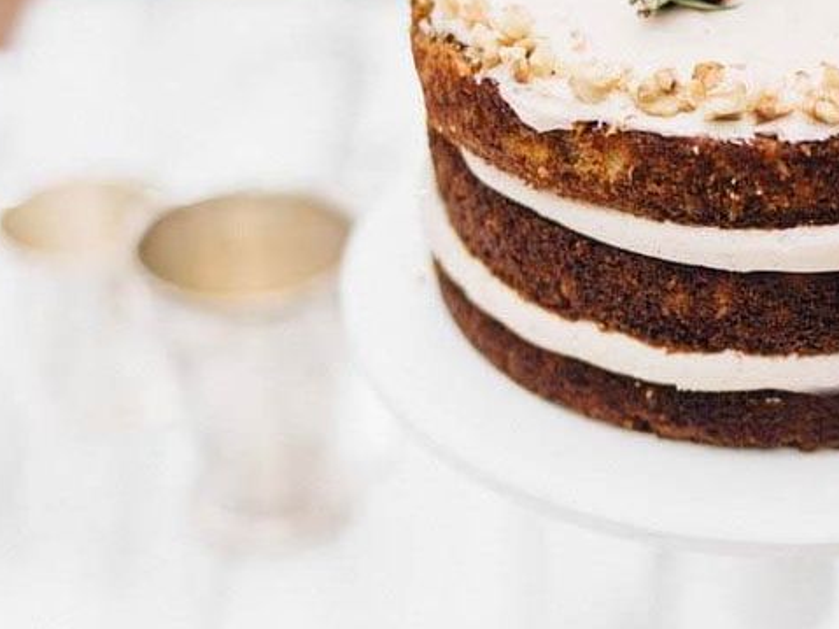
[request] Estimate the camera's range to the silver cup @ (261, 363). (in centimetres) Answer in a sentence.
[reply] In camera coordinates, the silver cup @ (261, 363) has a depth of 109.4 cm.
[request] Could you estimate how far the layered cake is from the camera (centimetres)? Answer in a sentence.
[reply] The distance from the camera to the layered cake is 87.2 cm.
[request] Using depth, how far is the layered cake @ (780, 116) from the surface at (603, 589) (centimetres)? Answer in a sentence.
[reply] The vector from the layered cake @ (780, 116) to the surface at (603, 589) has a length of 27.4 cm.
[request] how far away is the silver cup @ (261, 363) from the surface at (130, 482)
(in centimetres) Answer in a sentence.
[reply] The segment joining the surface at (130, 482) and the silver cup @ (261, 363) has a length of 9.1 cm.
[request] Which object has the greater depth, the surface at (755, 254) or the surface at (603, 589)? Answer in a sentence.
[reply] Given the surface at (755, 254) and the surface at (603, 589), the farther one from the lens is the surface at (603, 589).
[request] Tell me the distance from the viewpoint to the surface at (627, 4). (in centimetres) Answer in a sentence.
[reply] Relative to the camera, the surface at (627, 4) sits at a depth of 93.1 cm.
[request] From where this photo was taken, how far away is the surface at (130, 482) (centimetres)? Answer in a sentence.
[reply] Relative to the camera, the surface at (130, 482) sits at a depth of 116.2 cm.
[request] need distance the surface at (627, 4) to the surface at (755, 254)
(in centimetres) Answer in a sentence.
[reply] The distance from the surface at (627, 4) to the surface at (755, 254) is 9.2 cm.
